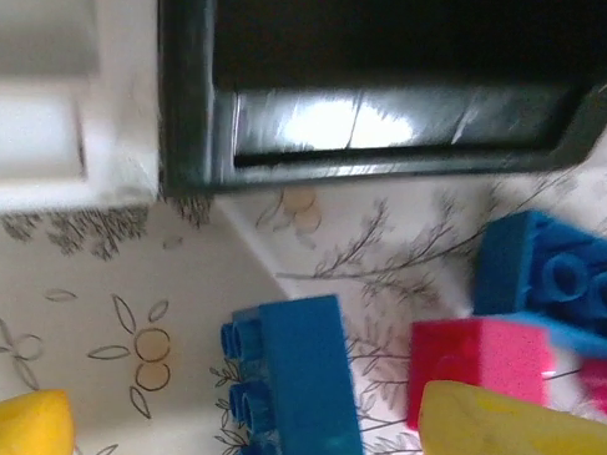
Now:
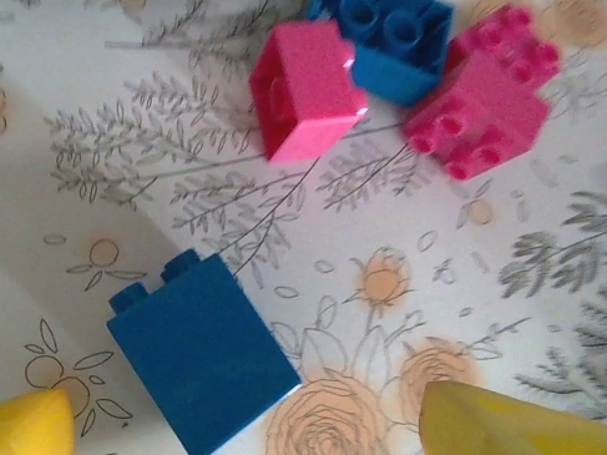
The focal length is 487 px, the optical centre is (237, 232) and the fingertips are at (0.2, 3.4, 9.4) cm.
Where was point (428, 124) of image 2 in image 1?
out of view
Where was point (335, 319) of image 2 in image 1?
out of view
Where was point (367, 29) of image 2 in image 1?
[571, 299]
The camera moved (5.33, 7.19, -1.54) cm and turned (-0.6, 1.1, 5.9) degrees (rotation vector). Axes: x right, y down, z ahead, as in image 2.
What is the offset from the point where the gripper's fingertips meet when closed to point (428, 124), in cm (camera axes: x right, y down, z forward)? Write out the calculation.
Match in image 1: out of view, so can't triangulate
Depth ≈ 16.3 cm
Right of the camera = (x − centre x) × depth / focal length = (428 − 237) × 16.3 / 487 = 6.4 cm
Down from the camera = (y − centre y) × depth / focal length = (124 − 232) × 16.3 / 487 = -3.6 cm
Offset = (right, down, depth) − fingertips = (6.4, -3.6, 16.3) − (0.2, 3.4, 9.4) = (6.2, -7.0, 6.9) cm
Would closing now pinch that exact spot? no
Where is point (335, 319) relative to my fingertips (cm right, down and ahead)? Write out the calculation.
Match in image 1: out of view, so can't triangulate
Depth ≈ 15.5 cm
Right of the camera = (x − centre x) × depth / focal length = (335 − 237) × 15.5 / 487 = 3.1 cm
Down from the camera = (y − centre y) × depth / focal length = (319 − 232) × 15.5 / 487 = 2.8 cm
Offset = (right, down, depth) − fingertips = (3.1, 2.8, 15.5) − (0.2, 3.4, 9.4) = (2.9, -0.6, 6.1) cm
Would closing now pinch that exact spot? no
